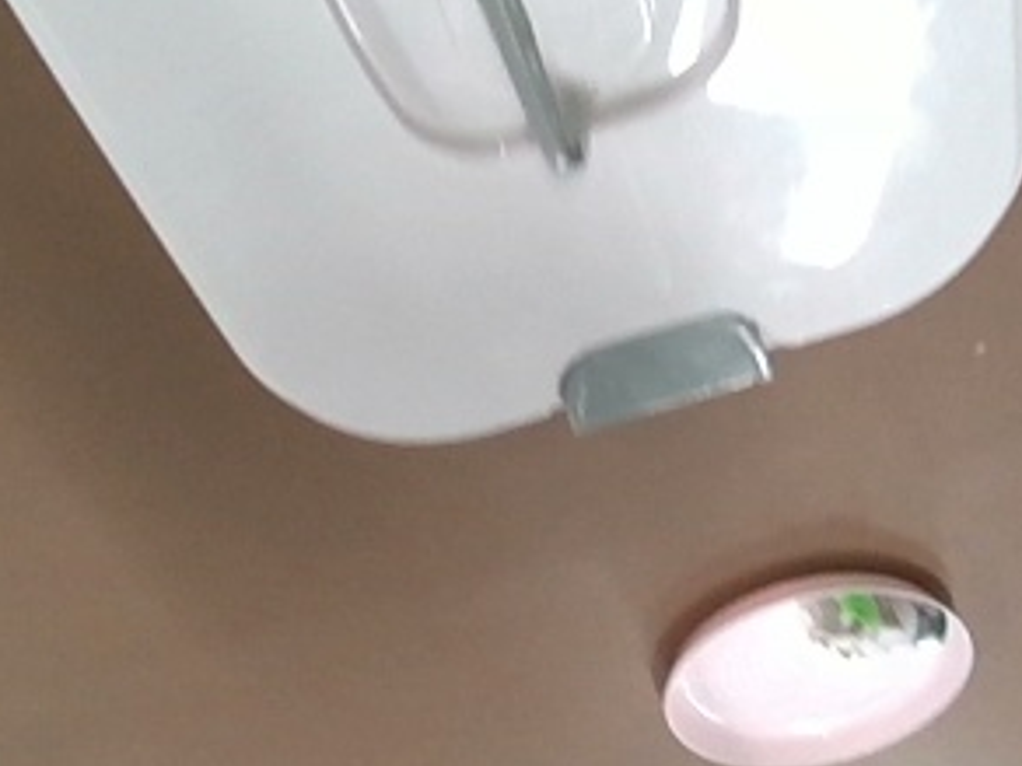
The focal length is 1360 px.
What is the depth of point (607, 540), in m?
0.70
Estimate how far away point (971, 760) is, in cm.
89.5
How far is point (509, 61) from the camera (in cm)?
32.6
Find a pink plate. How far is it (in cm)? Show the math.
Position in the image: (817, 669)
Opposite edges: (673, 671), (971, 671)
Apparent size = 971 − 673 = 298 px
Actual size ≈ 17.8 cm
Depth = focal length × actual size / apparent size = 1360 × 17.8 / 298 = 81.2 cm
